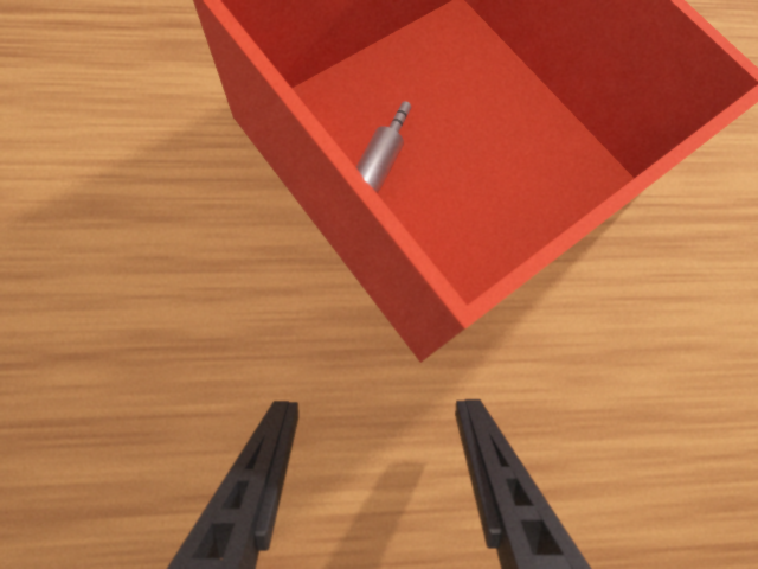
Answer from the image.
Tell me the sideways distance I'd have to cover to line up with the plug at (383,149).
2 mm to the right
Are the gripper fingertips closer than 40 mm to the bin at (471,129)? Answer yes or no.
No
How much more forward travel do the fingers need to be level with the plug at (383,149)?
45 mm
